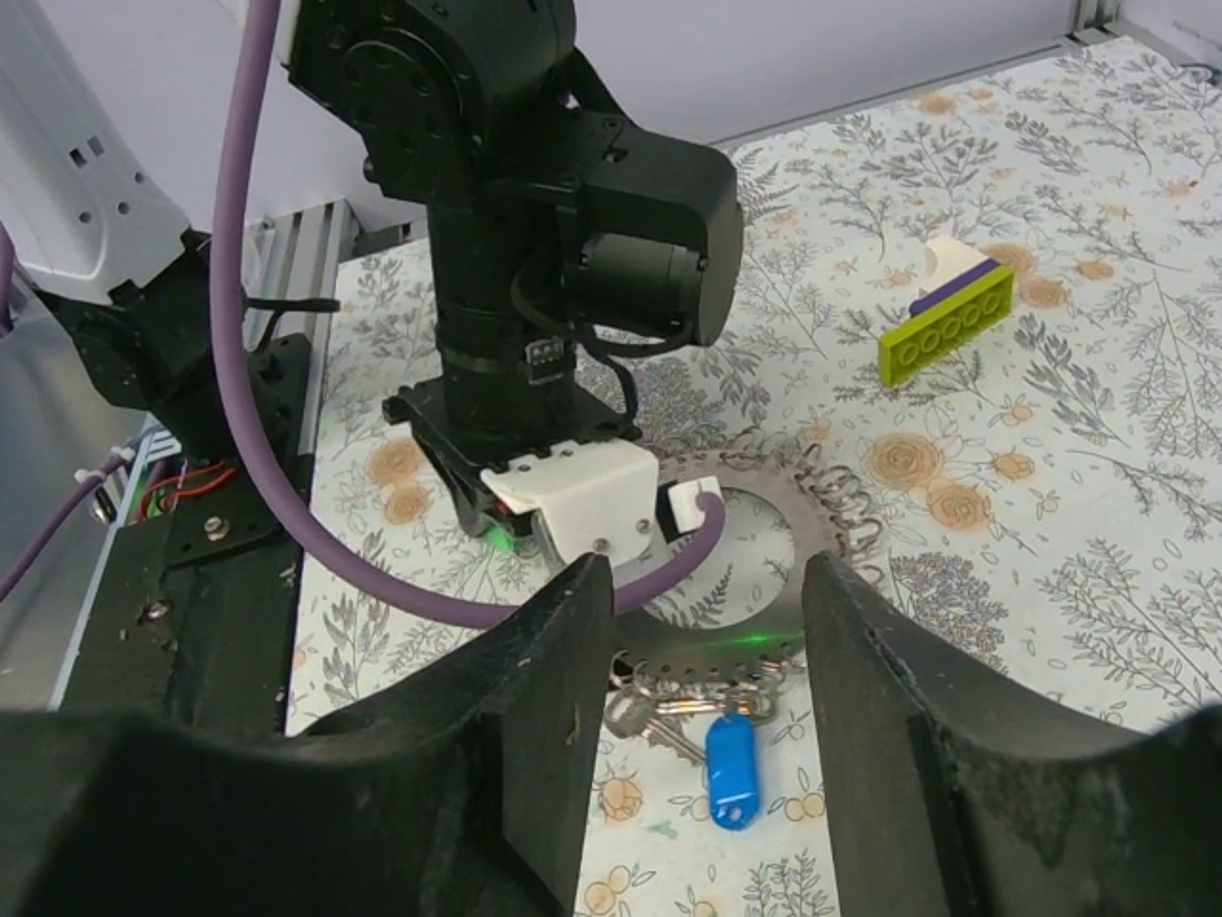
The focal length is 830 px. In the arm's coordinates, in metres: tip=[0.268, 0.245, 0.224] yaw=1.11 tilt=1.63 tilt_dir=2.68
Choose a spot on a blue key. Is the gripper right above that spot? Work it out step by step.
Blue key: pixel (730, 761)
Where the gripper would land: (807, 910)
Error right in the image ≈ -0.026 m
Error up in the image ≈ 0.053 m
Image right, in the arm's axes = (cos(yaw), sin(yaw)) = (cos(1.11), sin(1.11)) = (0.445, 0.896)
Image up, in the arm's axes = (-sin(yaw), cos(yaw)) = (-0.896, 0.445)
Move = error right * image right + error up * image up = -0.026 * (0.445, 0.896) + 0.053 * (-0.896, 0.445) = (-0.059, 0.000) m
Target = tip + move = (0.268, 0.245) + (-0.059, 0.000) = (0.209, 0.245) m
Distance to move = sqrt((-0.059)^2 + 0.000^2) = 0.059 m
Lined up (within 0.02 m)? 0.059 >= 0.02, so no
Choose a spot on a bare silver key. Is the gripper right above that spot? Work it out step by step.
Bare silver key: pixel (648, 717)
Where the gripper would land: (807, 910)
Error right in the image ≈ -0.065 m
Error up in the image ≈ 0.082 m
Image right, in the arm's axes = (cos(yaw), sin(yaw)) = (cos(1.11), sin(1.11)) = (0.445, 0.896)
Image up, in the arm's axes = (-sin(yaw), cos(yaw)) = (-0.896, 0.445)
Move = error right * image right + error up * image up = -0.065 * (0.445, 0.896) + 0.082 * (-0.896, 0.445) = (-0.102, -0.022) m
Target = tip + move = (0.268, 0.245) + (-0.102, -0.022) = (0.166, 0.223) m
Distance to move = sqrt((-0.102)^2 + (-0.022)^2) = 0.104 m
Lined up (within 0.02 m)? 0.104 >= 0.02, so no
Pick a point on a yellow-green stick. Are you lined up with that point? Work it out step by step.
Yellow-green stick: pixel (948, 321)
Where the gripper would land: (807, 910)
Error right in the image ≈ 0.105 m
Error up in the image ≈ 0.295 m
Image right, in the arm's axes = (cos(yaw), sin(yaw)) = (cos(1.11), sin(1.11)) = (0.445, 0.896)
Image up, in the arm's axes = (-sin(yaw), cos(yaw)) = (-0.896, 0.445)
Move = error right * image right + error up * image up = 0.105 * (0.445, 0.896) + 0.295 * (-0.896, 0.445) = (-0.218, 0.225) m
Target = tip + move = (0.268, 0.245) + (-0.218, 0.225) = (0.050, 0.470) m
Distance to move = sqrt((-0.218)^2 + 0.225^2) = 0.313 m
Lined up (within 0.02 m)? 0.313 >= 0.02, so no
